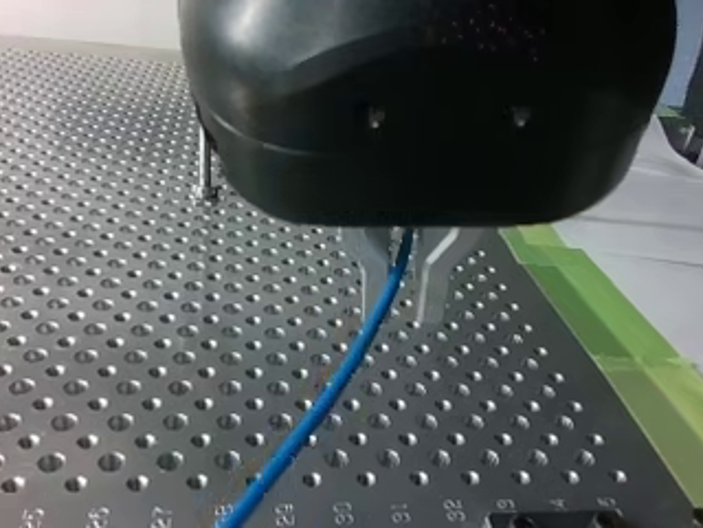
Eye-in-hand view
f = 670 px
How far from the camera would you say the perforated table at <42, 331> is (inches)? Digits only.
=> 11.7
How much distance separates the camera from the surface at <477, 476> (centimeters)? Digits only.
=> 24.8
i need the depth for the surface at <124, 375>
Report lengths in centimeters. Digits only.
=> 27.4
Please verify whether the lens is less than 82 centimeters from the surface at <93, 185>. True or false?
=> True
